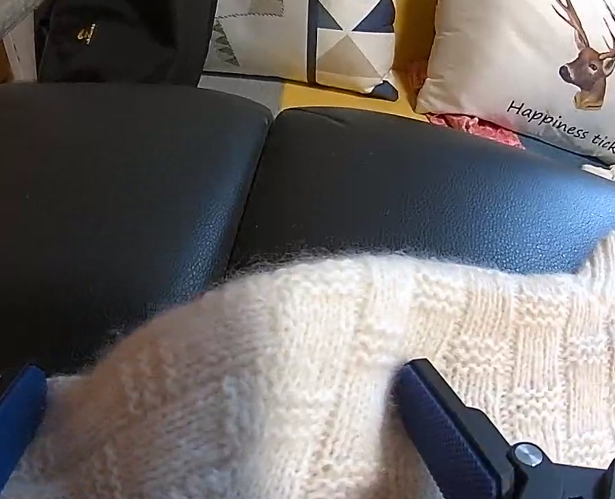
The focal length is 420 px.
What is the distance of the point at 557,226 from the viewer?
18.1 cm

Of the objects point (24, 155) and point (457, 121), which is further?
point (457, 121)

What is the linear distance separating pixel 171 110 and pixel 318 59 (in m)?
0.404

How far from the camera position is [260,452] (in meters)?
0.092

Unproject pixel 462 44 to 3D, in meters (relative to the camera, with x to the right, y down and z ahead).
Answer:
(0.238, -0.288, 0.526)

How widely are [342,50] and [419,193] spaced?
0.435m

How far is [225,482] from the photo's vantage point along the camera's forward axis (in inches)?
3.41

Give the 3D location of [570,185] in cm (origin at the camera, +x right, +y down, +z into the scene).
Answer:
(15.5, -3.5, 20.7)

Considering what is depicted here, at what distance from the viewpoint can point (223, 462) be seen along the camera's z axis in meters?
0.088

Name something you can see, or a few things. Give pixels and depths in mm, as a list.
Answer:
- black bag [130, 9]: 425 mm
- white knitted sweater [294, 473]: 93 mm
- deer cushion [547, 43]: 485 mm

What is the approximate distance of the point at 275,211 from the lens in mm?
167

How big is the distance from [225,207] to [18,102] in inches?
6.64

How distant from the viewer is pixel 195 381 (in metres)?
0.096

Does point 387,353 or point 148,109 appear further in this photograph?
point 148,109

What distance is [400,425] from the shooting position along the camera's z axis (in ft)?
0.350

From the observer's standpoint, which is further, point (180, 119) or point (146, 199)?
point (180, 119)

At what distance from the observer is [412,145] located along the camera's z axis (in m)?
0.205

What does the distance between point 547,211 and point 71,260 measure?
0.217 meters
